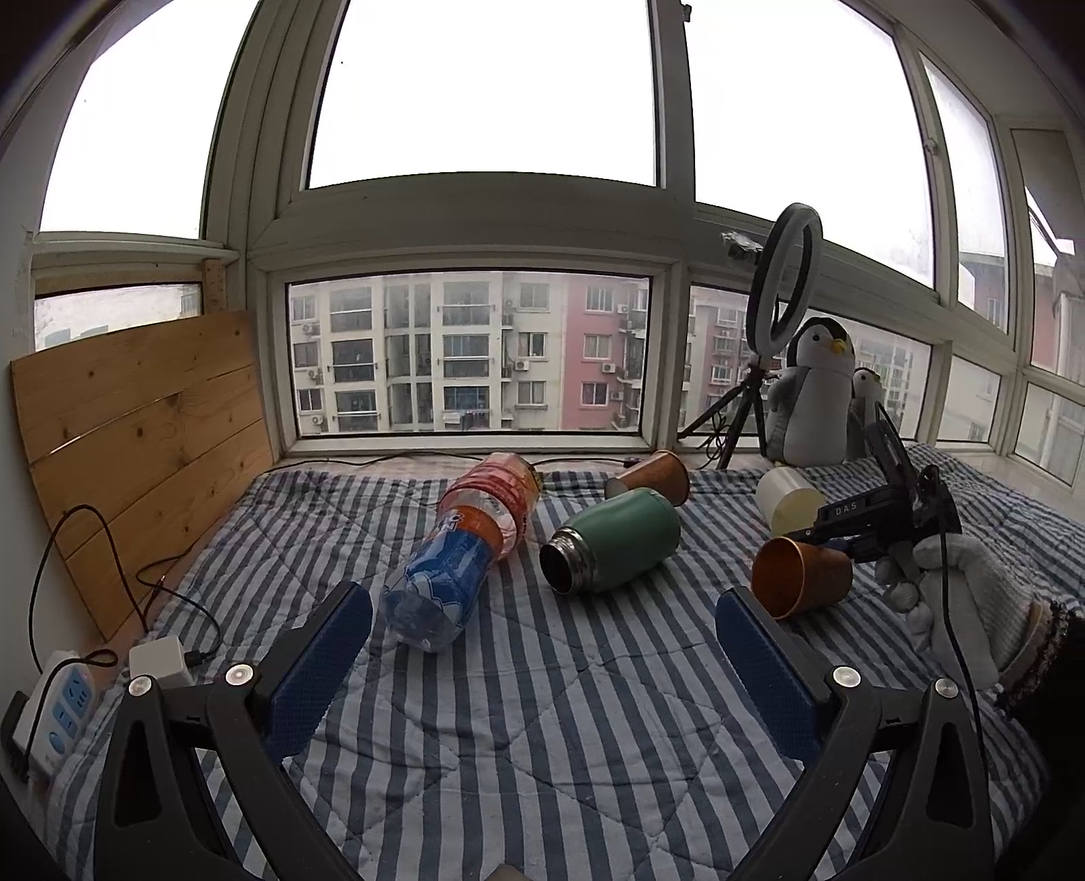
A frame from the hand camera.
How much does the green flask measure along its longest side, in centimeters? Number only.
13.2
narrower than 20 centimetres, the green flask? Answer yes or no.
Yes
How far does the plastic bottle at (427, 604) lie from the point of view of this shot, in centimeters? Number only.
25.8
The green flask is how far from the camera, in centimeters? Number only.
33.0
